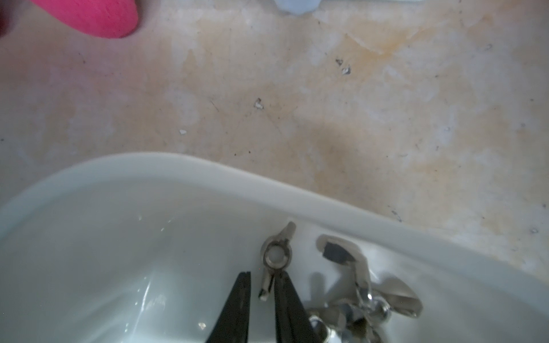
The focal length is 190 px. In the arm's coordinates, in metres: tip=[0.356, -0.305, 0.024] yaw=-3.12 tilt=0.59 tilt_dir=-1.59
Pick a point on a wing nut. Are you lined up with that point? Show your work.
Wing nut: at (274, 256)
Going straight down, the gripper lands at: (267, 280)
Error right in the image ≈ 0.004 m
Error up in the image ≈ 0.009 m
Image right, in the arm's axes = (cos(yaw), sin(yaw)) = (cos(-3.12), sin(-3.12)) = (-1.000, -0.022)
Image up, in the arm's axes = (-sin(yaw), cos(yaw)) = (0.022, -1.000)
Move = error right · image right + error up · image up = 0.004 · (-1.000, -0.022) + 0.009 · (0.022, -1.000) = (-0.004, -0.009) m
Goal = tip + move = (0.356, -0.305) + (-0.004, -0.009) = (0.352, -0.314) m
Distance to move = √((-0.004)² + (-0.009)²) = 0.010 m
Lined up (within 0.02 m)? 0.010 < 0.02, so yes
